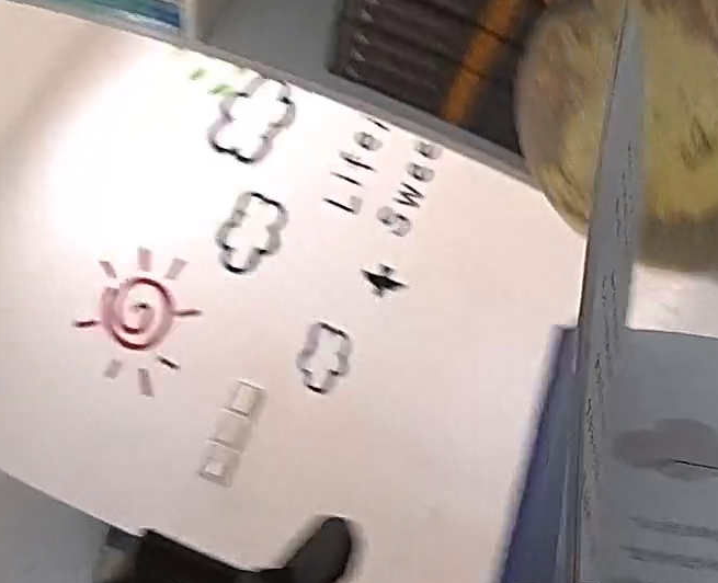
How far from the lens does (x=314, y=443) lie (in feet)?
5.12

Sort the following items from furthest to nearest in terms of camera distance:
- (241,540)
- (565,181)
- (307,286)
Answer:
(307,286) > (241,540) > (565,181)

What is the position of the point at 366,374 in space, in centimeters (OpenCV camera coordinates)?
(1.9, 20.0, 163.4)

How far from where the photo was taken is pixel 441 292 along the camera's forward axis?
1.74 meters

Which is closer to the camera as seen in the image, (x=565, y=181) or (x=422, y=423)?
(x=565, y=181)

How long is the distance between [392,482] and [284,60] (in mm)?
1146

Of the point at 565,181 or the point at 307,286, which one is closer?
the point at 565,181

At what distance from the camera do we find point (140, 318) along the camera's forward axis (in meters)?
1.62

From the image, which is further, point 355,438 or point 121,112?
point 121,112

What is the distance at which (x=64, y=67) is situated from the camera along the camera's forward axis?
1.86m

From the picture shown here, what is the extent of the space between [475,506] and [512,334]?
1.506 feet

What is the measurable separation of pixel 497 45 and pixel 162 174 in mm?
1423

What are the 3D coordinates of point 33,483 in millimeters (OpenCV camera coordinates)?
(-815, 404, 1457)

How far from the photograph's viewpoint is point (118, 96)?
6.067 ft

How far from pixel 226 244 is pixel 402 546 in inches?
34.27

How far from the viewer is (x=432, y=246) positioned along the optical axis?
178.4 cm

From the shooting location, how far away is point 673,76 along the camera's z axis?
24.8cm

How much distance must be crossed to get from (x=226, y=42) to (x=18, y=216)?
1310 mm

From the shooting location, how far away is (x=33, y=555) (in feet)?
9.68

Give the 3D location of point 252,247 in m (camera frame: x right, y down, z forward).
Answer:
(-0.276, -0.119, 1.726)

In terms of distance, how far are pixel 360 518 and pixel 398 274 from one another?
624mm

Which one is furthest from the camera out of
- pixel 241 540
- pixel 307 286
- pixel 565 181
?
pixel 307 286

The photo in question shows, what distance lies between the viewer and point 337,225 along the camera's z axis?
1777 mm
